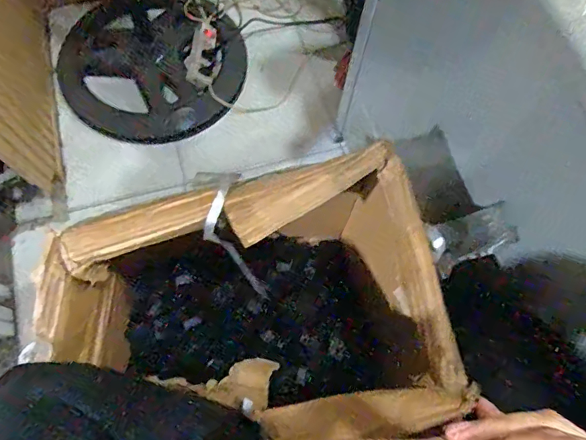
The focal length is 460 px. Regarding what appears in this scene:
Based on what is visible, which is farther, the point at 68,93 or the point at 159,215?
the point at 68,93

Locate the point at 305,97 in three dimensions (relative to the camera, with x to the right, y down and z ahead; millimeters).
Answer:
(31, -310, 1156)

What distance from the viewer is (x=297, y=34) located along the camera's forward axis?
1209 millimetres

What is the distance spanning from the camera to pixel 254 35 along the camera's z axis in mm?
1196

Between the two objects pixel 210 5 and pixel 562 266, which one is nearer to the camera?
pixel 562 266

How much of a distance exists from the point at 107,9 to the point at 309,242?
75.5 centimetres

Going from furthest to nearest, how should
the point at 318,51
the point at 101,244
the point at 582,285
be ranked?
the point at 318,51, the point at 101,244, the point at 582,285

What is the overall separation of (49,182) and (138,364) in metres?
0.555

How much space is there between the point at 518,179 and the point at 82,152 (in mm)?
957

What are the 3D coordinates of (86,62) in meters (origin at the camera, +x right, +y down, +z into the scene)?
(-0.493, -0.375, 1.094)

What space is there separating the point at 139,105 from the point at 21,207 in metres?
0.363

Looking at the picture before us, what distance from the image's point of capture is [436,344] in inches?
18.36

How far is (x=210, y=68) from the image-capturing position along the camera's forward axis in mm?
1189

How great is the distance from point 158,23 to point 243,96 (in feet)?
0.921

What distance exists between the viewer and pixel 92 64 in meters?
1.106

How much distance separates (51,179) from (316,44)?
0.737 m

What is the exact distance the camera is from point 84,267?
0.550m

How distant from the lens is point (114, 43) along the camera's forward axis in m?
1.123

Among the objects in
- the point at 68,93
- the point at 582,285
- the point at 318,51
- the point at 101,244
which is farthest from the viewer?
the point at 318,51

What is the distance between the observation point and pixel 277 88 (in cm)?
122.8

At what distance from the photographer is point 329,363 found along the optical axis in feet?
2.714

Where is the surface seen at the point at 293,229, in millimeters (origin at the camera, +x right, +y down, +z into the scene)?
(1, 16, 855)

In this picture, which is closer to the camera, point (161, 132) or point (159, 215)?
point (159, 215)
